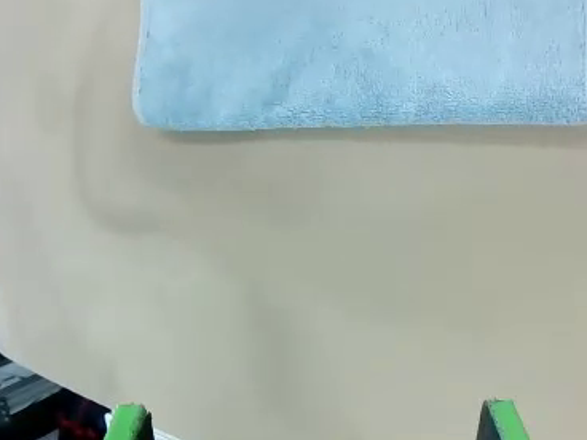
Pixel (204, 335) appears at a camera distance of four hundred eighty-four millimetres.
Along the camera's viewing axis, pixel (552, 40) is two hundred eighty-four millimetres out.
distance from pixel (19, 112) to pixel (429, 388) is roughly five hundred nine millimetres
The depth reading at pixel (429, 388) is three hundred seventy-one millimetres.
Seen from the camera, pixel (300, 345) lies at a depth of four hundred twenty-six millimetres.
